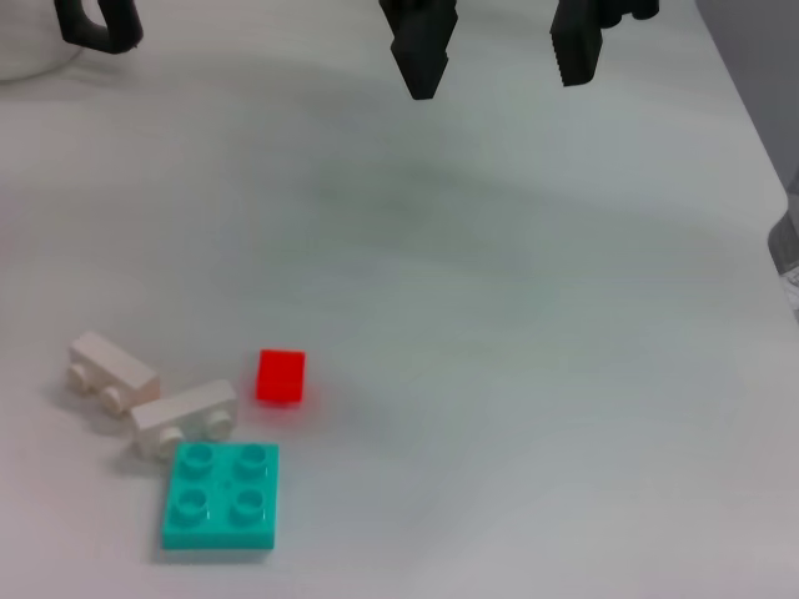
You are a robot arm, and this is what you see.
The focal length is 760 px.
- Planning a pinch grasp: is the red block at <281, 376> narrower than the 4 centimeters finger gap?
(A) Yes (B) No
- (A)
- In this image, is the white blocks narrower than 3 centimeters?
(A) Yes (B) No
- (A)
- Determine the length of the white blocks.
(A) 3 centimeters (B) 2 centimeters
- (A)
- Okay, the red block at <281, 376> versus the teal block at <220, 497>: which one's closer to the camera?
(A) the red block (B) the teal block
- (B)
